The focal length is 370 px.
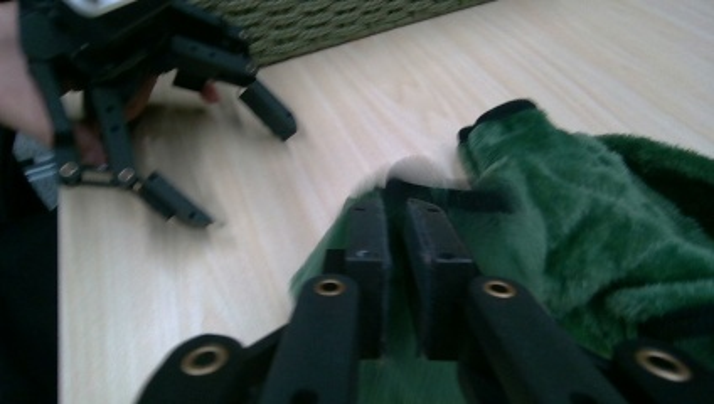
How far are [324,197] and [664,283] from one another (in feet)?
0.54

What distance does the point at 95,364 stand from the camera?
0.569 feet

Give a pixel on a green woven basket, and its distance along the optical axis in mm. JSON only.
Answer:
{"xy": [337, 26], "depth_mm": 305}

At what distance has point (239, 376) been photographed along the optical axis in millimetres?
55

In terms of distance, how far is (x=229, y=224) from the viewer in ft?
0.71

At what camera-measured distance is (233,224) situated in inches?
8.55

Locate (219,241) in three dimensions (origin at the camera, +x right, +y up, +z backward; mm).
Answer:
(-79, -23, -210)

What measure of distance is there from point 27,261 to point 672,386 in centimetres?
37.3

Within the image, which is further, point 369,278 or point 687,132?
point 687,132

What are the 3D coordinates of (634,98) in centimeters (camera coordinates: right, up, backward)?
(20.9, 7.8, -27.3)

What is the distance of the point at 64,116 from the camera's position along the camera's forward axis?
171 mm

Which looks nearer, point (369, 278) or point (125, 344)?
point (369, 278)

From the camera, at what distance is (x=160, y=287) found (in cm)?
19.6

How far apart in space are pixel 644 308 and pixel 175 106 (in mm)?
305

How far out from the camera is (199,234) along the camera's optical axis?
214 mm

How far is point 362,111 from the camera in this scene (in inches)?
10.66

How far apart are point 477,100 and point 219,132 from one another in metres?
0.19

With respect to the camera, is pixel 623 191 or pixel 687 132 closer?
pixel 623 191
